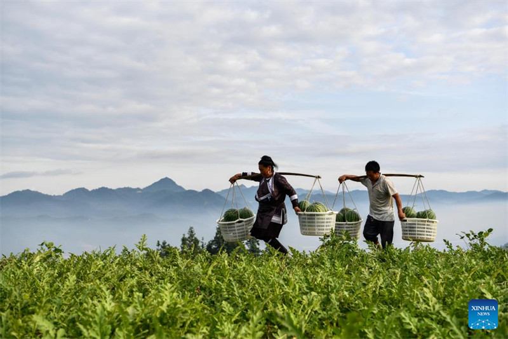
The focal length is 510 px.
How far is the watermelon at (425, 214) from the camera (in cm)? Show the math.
Opposite edges: (416, 213), (435, 215)
True span ≈ 39.8 cm
Span in pixels = √((435 − 416)² + (215 − 213)²) = 19 px
Distance = focal length × true span ÷ span in pixels = 510 × 39.8 ÷ 19 = 1068.3 cm
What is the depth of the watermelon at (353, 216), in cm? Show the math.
Opposite edges: (345, 217), (360, 217)
True span ≈ 31.1 cm
Span in pixels = 360 − 345 = 15 px
Distance = focal length × true span ÷ span in pixels = 510 × 31.1 ÷ 15 = 1057.4 cm
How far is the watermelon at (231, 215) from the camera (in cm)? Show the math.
Opposite edges: (222, 216), (238, 216)
True span ≈ 31.7 cm
Span in pixels = 238 − 222 = 16 px
Distance = focal length × true span ÷ span in pixels = 510 × 31.7 ÷ 16 = 1010.4 cm
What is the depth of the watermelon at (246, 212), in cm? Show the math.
Opposite edges: (239, 213), (253, 213)
True span ≈ 28.4 cm
Span in pixels = 253 − 239 = 14 px
Distance = focal length × true span ÷ span in pixels = 510 × 28.4 ÷ 14 = 1034.6 cm
